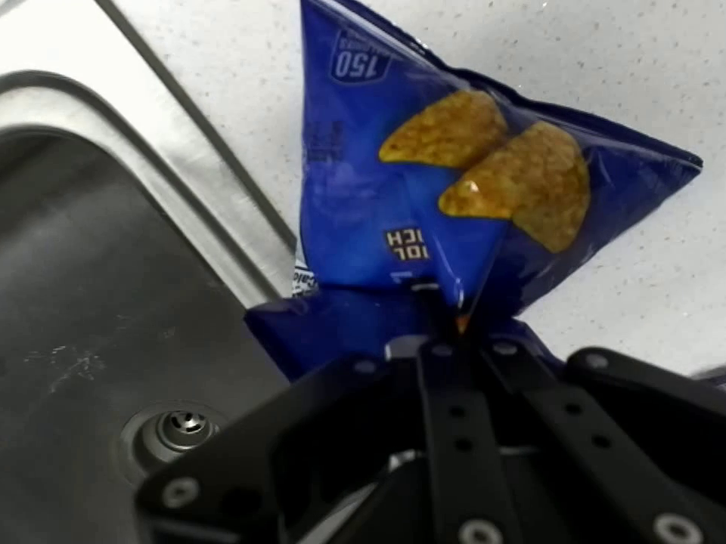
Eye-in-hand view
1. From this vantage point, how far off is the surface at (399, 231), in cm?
The surface at (399, 231) sits about 14.9 cm away.
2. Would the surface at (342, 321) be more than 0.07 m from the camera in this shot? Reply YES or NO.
YES
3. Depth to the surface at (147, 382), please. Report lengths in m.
It's 0.482 m away.
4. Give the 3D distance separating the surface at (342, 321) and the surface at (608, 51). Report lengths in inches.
They're about 9.7 in apart.
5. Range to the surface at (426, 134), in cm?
Looks like 14.1 cm.
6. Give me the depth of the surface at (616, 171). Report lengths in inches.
About 5.5 in from the camera.
